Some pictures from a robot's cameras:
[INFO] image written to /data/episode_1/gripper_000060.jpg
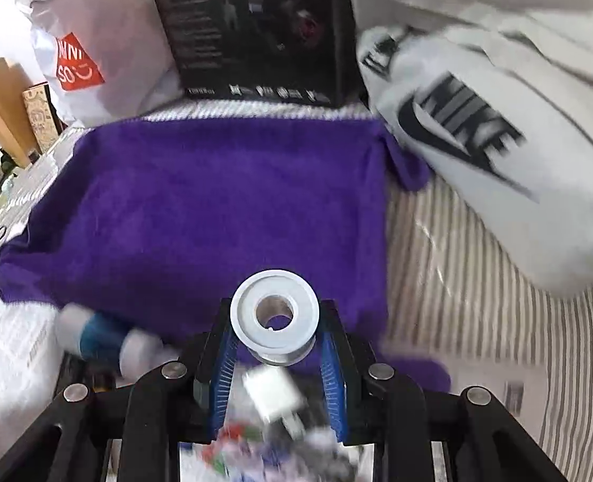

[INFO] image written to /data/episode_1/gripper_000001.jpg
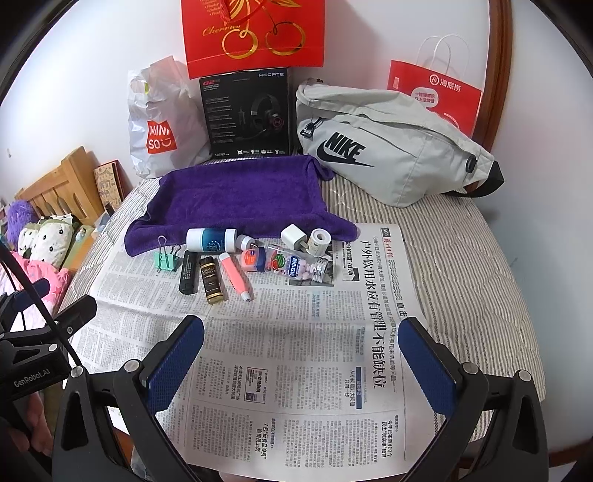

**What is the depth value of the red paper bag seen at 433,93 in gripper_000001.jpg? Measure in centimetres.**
approx. 35.5 centimetres

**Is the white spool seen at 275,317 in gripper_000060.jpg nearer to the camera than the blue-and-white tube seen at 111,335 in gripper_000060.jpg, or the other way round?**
the white spool

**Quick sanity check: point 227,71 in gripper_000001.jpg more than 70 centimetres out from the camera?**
nope

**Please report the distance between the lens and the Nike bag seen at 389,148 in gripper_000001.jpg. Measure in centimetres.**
approx. 34.5 centimetres

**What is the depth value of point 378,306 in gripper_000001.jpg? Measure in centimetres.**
approx. 27.5 centimetres

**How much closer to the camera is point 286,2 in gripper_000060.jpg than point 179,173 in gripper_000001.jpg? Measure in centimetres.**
19.8 centimetres

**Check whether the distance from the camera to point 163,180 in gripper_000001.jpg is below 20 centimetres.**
nope

